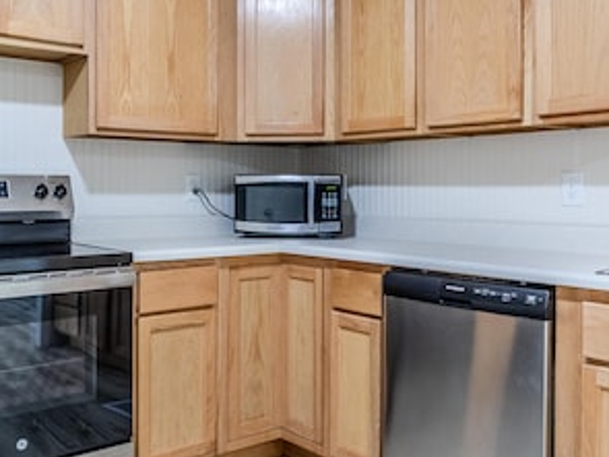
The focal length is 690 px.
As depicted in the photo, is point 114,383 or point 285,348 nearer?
point 114,383

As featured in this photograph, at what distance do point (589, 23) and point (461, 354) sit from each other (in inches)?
44.2

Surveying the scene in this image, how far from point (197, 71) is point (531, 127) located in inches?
56.2

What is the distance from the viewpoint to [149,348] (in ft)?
8.40

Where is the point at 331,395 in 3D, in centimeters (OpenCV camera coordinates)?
(10, 64, 273)

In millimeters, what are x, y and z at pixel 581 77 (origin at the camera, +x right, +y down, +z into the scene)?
(889, -490, 2209)

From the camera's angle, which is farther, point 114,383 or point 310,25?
point 310,25

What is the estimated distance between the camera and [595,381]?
192 centimetres

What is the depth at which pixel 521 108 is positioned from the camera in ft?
7.78

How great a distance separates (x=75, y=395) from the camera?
7.69 ft

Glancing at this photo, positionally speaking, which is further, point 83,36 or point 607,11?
point 83,36

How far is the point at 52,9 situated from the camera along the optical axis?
2.52 metres

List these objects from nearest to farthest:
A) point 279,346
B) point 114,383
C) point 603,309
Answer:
point 603,309 → point 114,383 → point 279,346

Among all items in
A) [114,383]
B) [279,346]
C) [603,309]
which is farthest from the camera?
[279,346]

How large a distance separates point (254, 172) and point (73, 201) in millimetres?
1051

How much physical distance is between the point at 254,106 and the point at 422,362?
1.42 meters

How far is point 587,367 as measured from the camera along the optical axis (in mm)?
1933

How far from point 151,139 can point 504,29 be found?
1500 millimetres

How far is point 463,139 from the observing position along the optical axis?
293 cm

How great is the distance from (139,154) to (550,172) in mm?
1772

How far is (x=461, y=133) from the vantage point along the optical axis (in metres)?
2.67

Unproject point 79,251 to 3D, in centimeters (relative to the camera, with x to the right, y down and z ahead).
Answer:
(-83, 8, 251)

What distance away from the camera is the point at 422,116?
8.87ft
